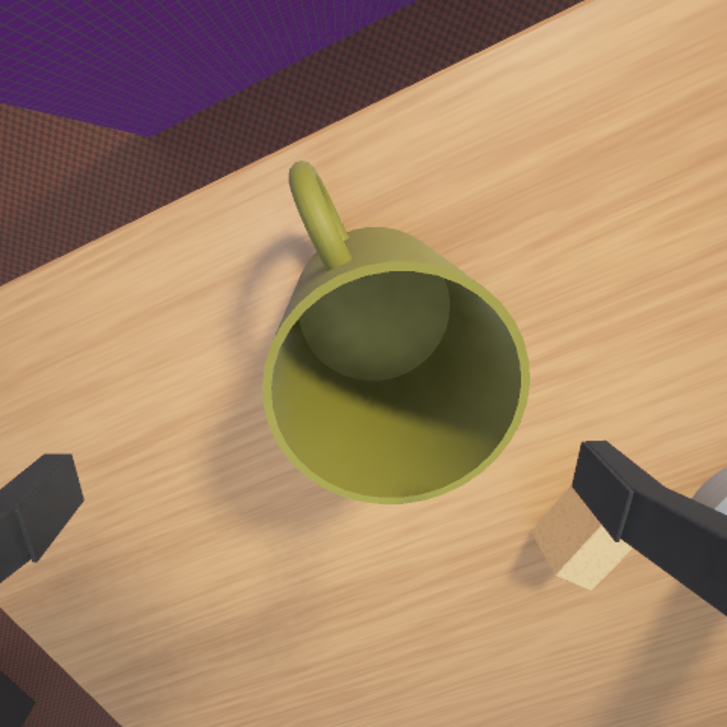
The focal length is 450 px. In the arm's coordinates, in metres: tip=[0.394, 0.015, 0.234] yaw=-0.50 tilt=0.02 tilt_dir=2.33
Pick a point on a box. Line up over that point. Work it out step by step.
Box: pixel (577, 542)
Going straight down, the gripper lands at: (337, 296)
Error right in the image ≈ 0.145 m
Error up in the image ≈ -0.147 m
Image right, in the arm's axes = (cos(yaw), sin(yaw)) = (cos(-0.50), sin(-0.50)) = (0.878, -0.479)
Image up, in the arm's axes = (-sin(yaw), cos(yaw)) = (0.479, 0.878)
Move = error right × image right + error up × image up = 0.145 × (0.878, -0.479) + (-0.147) × (0.479, 0.878) = (0.057, -0.199) m
Goal = tip + move = (0.394, 0.015) + (0.057, -0.199) = (0.451, -0.184) m
Length of the move = √(0.057² + (-0.199)²) = 0.207 m
Already lined up (within 0.02 m)? 0.207 ≥ 0.02, so no
